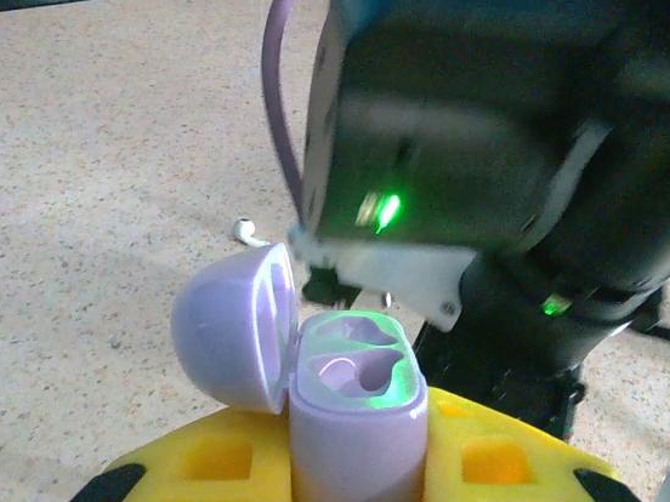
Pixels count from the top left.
Q1. Tell me which of the lid at 232,327 and the white earbud at 250,230 sits nearer to the lens.
A1. the lid

Q2. Say whether the spot at 233,183 sits closer to the lens than the spot at 244,296 does.
A2. no

Q3. So how far away from us is the charging case at 357,376 in this picture?
A3. 7.0 cm

Q4. Work out how much farther the spot at 102,369 lies from the camera than the spot at 578,210 does.
A4. 14.9 cm

Q5. Please tell me the depth of the spot at 348,500 as seen from the camera.
A5. 6.1 cm

Q6. Taking depth into account, what's the distance between the lid at 232,327 and the charging case at 357,376?
A6. 2.0 cm

Q7. what depth is the spot at 486,183 at
A7. 10.6 cm

Q8. How far back from the lens is the spot at 526,287?
A8. 15.6 cm

